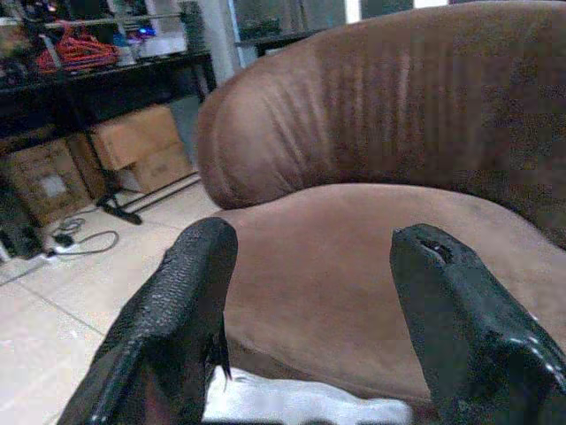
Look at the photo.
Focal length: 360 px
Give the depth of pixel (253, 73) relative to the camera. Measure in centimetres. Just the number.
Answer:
84.6
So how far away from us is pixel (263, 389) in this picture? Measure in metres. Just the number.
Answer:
0.409
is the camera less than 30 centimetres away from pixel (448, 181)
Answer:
Nope
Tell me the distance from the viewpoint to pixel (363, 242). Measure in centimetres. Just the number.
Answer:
58.0
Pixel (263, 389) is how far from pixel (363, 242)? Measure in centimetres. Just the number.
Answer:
27.4
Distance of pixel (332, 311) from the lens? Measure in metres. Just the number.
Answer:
0.474
